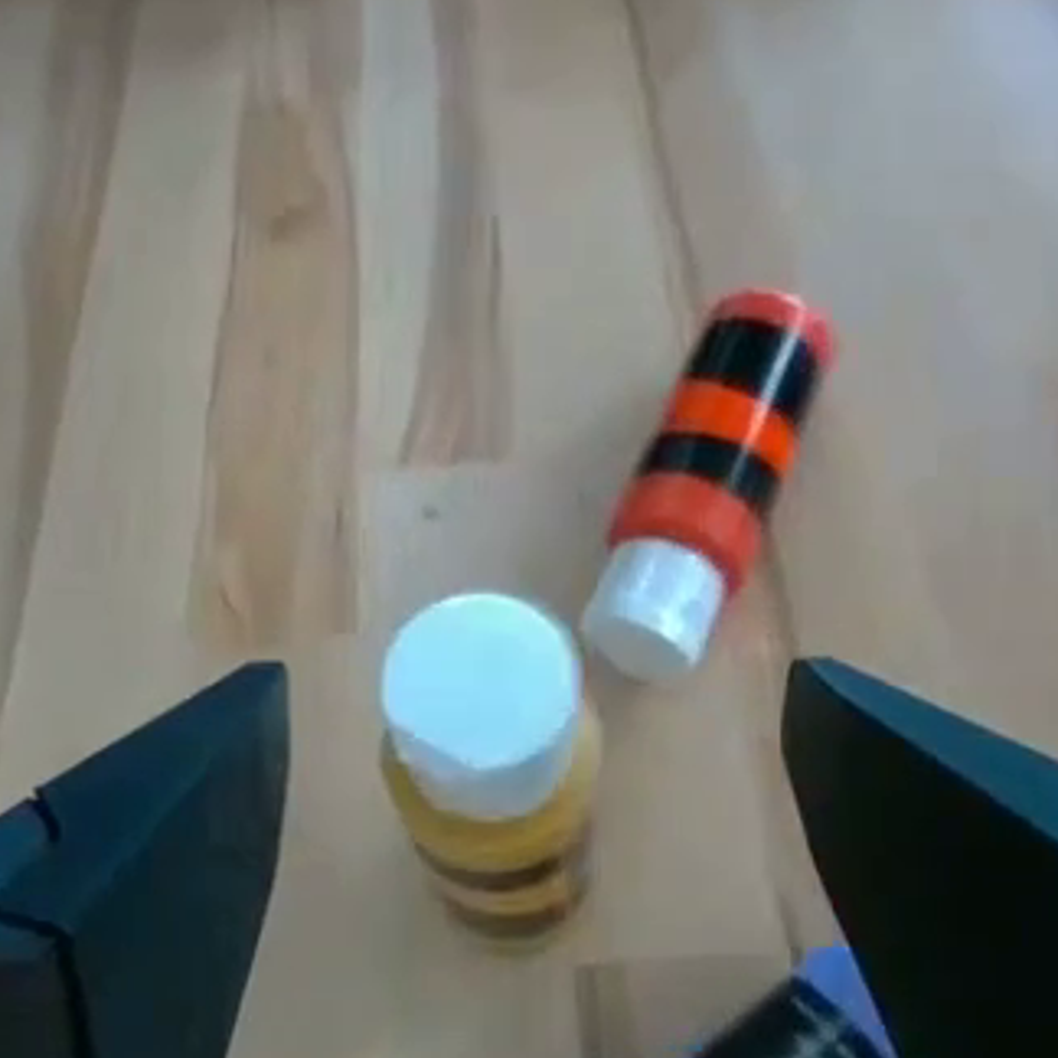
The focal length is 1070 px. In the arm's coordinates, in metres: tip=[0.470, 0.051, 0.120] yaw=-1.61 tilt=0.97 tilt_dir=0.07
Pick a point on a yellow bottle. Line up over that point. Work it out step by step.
Yellow bottle: pixel (491, 726)
Spot straight below the gripper: (606, 979)
Offset right in the image ≈ -0.012 m
Offset up in the image ≈ 0.013 m
Image right, in the arm's axes = (cos(yaw), sin(yaw)) = (cos(-1.61), sin(-1.61)) = (-0.039, -0.999)
Image up, in the arm's axes = (-sin(yaw), cos(yaw)) = (0.999, -0.039)
Move = offset right · image right + offset up · image up = -0.012 · (-0.039, -0.999) + 0.013 · (0.999, -0.039) = (0.013, 0.011) m
New position = tip + move = (0.470, 0.051) + (0.013, 0.011) = (0.483, 0.062) m
Length of the move = √(0.013² + 0.011²) = 0.017 m
Lined up already (within 0.02 m)? 0.017 < 0.02, so yes
